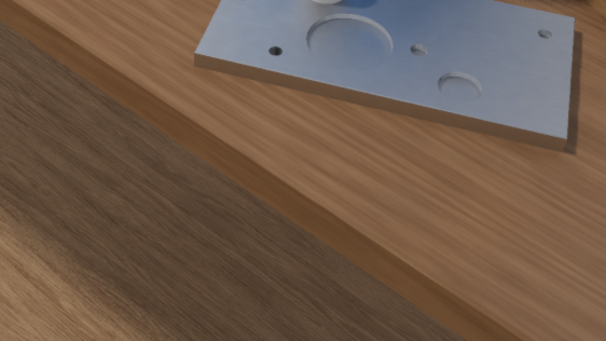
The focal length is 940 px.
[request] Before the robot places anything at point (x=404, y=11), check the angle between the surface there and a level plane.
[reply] 0 deg
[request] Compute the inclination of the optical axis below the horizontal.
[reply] 49 deg
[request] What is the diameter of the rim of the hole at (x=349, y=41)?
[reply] 5 centimetres
